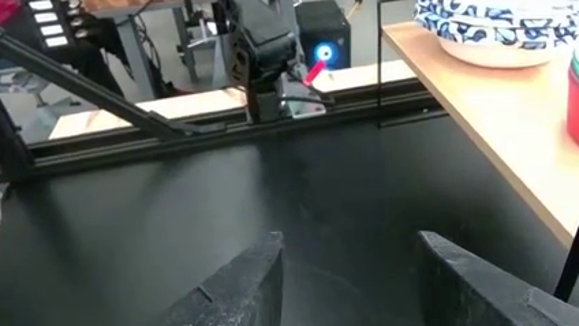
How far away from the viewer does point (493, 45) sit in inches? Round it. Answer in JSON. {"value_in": 15}
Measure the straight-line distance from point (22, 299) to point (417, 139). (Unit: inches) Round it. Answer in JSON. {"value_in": 20}
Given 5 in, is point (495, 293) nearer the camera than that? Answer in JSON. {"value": true}
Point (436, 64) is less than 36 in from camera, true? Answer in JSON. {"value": true}
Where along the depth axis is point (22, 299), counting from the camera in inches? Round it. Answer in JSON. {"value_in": 18}
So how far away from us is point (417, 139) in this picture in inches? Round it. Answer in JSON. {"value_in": 24}
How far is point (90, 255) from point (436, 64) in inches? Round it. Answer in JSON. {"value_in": 17}
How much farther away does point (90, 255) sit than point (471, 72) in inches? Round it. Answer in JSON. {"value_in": 3}
